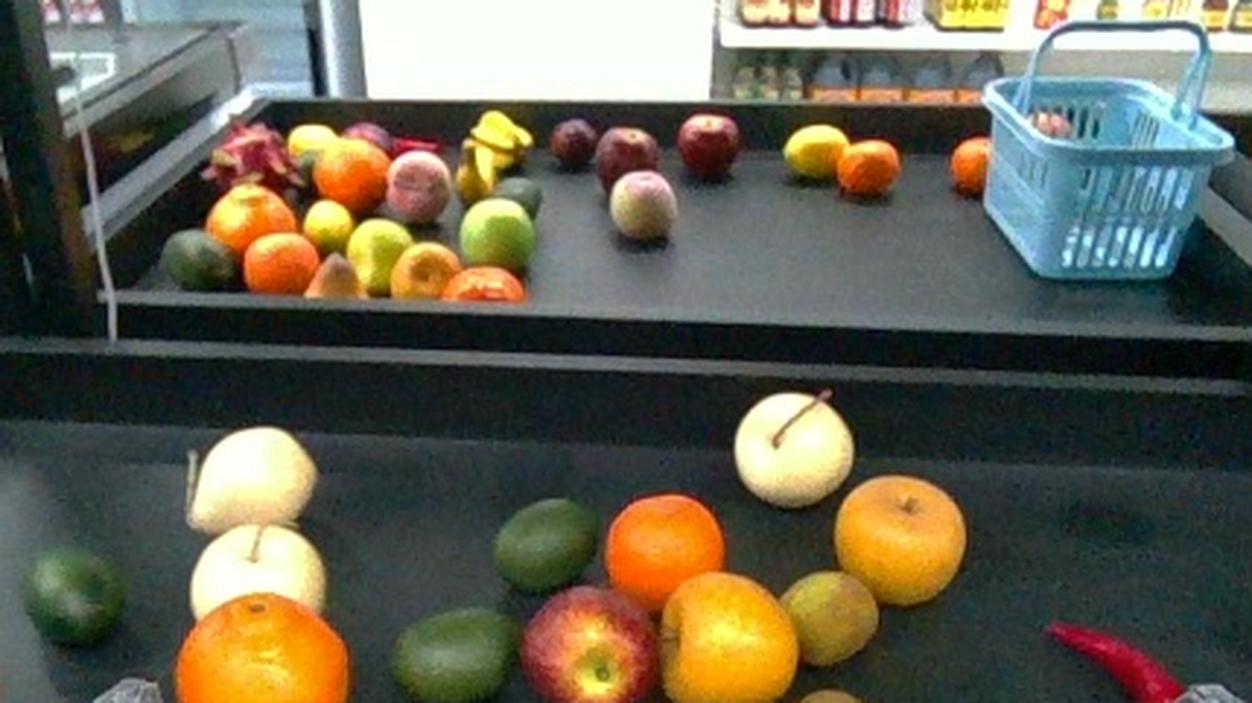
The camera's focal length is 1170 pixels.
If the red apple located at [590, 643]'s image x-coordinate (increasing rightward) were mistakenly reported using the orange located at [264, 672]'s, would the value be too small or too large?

too small

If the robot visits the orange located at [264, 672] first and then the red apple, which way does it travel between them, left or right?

right

